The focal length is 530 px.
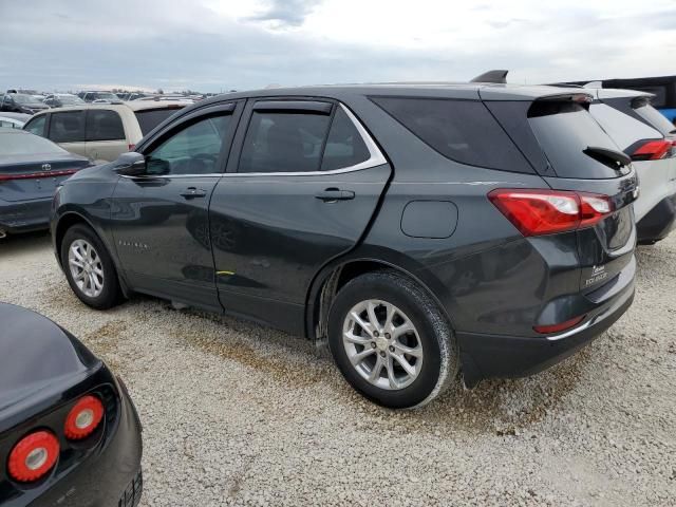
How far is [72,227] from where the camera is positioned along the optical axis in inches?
167

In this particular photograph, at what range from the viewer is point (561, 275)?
7.29ft

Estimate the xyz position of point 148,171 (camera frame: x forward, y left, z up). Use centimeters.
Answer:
(370, 132, 57)

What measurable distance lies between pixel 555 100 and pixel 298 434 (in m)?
2.05

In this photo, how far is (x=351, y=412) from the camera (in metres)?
2.79

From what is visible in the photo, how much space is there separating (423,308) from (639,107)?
3.57 metres

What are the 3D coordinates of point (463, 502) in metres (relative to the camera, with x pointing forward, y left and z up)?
(2.16, -0.51, -1.01)

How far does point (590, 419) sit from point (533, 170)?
4.33 feet

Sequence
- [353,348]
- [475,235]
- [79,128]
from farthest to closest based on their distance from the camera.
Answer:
[79,128]
[353,348]
[475,235]

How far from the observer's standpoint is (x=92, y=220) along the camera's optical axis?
400 centimetres

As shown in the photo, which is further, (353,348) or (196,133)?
(196,133)

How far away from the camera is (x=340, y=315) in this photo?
110 inches

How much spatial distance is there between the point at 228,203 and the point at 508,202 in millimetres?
1621

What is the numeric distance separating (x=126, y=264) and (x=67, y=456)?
2615 mm

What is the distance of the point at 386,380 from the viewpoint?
108 inches

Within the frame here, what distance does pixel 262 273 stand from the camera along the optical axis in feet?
10.0

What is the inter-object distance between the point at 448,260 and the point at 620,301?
3.08 ft

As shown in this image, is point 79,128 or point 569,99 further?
point 79,128

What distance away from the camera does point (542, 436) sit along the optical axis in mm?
2553

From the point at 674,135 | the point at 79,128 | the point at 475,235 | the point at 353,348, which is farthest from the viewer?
the point at 79,128

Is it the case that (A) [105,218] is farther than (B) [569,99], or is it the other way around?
(A) [105,218]

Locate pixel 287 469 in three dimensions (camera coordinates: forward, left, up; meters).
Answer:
(2.38, 0.23, -0.97)

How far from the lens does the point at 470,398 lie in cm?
288
